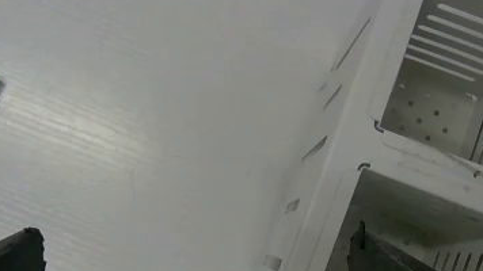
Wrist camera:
> Please say which way the white container at [456, 114] must be moved horizontally for it to be centred in this photo.
Left.
> Would the fingertips end up beyond the white container at [456, 114] if the gripper moved forward exactly 10 inches? Answer yes or no.
Yes.
